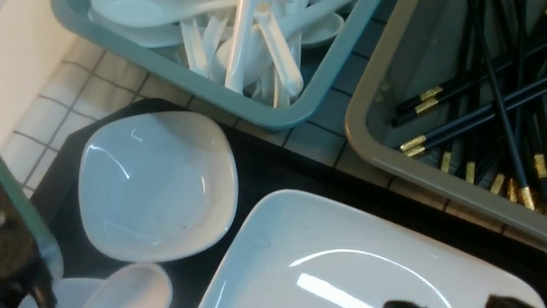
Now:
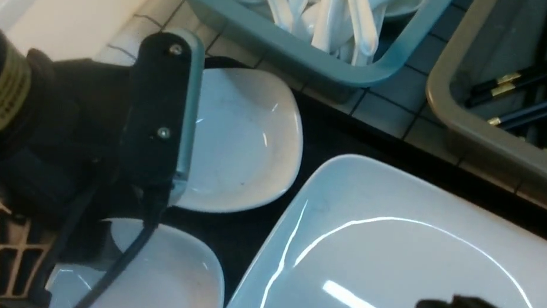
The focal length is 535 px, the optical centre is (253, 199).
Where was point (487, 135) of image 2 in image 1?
[404, 167]
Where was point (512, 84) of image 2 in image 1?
[435, 99]
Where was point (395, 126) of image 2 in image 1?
[327, 152]
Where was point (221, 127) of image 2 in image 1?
[158, 171]
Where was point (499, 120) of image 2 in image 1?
[424, 138]
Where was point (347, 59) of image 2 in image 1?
[271, 96]
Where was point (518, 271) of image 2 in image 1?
[453, 286]
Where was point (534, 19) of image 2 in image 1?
[453, 29]
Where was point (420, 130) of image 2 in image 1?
[351, 154]
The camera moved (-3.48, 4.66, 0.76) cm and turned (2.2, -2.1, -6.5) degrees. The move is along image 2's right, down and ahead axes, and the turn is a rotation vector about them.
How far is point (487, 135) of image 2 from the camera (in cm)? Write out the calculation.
In image 1: (404, 167)
Lens distortion: small
With the camera's turn undone = (404, 167) rotated by (-2.2, 2.1, 6.5) degrees = (427, 206)
Shift in y = 206 - 135 = 71 px
Pixels from centre = 206 - 199 = 7 px
Depth = (focal length · move down - pixels from centre · move ahead) / shift = (535 · 4.66 - 7 · 0.76) / 71 = (2493.1 - 5.32) / 71 = 2487.78 / 71 = 35.0 cm
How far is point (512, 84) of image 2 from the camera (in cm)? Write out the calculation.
In image 1: (435, 99)
Lens distortion: small
With the camera's turn undone = (435, 99) rotated by (-2.2, 2.1, 6.5) degrees = (465, 141)
Shift in y = 141 - 84 = 57 px
Pixels from centre = 141 - 199 = -58 px
Depth = (focal length · move down - pixels from centre · move ahead) / shift = (535 · 4.66 - (-58) · 0.76) / 57 = (2493.1 - (-44.08)) / 57 = 2537.18 / 57 = 44.5 cm
